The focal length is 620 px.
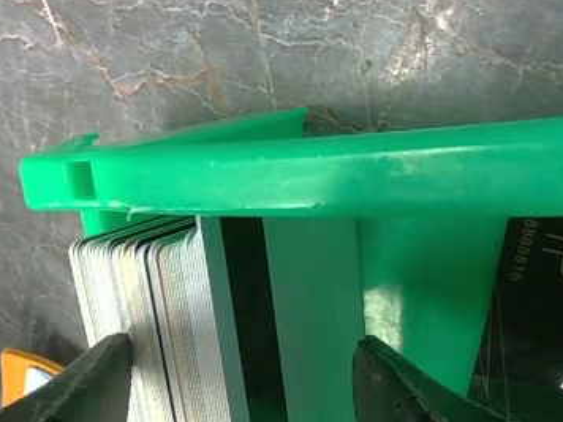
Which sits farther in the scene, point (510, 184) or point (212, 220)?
point (212, 220)

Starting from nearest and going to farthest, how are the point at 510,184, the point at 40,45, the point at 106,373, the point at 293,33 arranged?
the point at 510,184 < the point at 106,373 < the point at 293,33 < the point at 40,45

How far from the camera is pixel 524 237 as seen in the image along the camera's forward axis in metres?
0.140

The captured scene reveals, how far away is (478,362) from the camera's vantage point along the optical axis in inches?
5.92

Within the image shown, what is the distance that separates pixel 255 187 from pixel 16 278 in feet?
0.646

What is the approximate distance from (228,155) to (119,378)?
0.194 ft

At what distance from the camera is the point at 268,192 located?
0.313ft

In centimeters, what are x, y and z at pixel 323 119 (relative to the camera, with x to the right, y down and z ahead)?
(1.1, -2.4, 17.0)

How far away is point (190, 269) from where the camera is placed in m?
0.121

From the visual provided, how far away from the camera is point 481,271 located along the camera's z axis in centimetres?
14.7

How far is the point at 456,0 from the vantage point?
0.147m

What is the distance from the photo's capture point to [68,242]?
0.234 m

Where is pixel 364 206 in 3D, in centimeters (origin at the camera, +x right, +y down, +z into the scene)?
(1.2, 0.0, 8.9)

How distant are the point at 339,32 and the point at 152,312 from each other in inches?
3.33

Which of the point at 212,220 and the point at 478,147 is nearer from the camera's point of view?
the point at 478,147

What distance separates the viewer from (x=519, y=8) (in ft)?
0.462

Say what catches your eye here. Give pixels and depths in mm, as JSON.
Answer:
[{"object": "green bin", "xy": [380, 168], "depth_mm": 86}]
